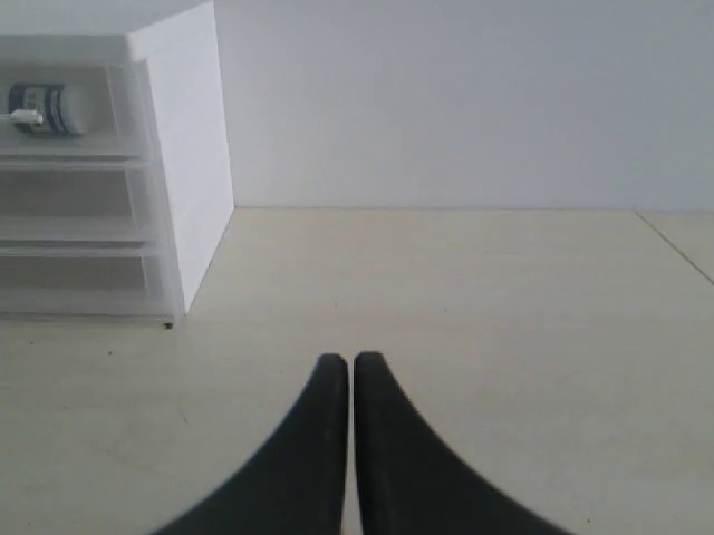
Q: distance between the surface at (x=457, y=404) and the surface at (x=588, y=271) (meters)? approximately 0.264 m
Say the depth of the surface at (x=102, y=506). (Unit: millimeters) approximately 327 mm
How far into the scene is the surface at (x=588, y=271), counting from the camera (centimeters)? approximately 58.5 cm
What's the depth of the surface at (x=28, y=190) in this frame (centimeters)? approximately 43.2 cm
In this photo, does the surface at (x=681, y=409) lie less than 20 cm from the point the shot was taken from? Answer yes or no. no
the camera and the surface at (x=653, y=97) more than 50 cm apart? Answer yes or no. yes
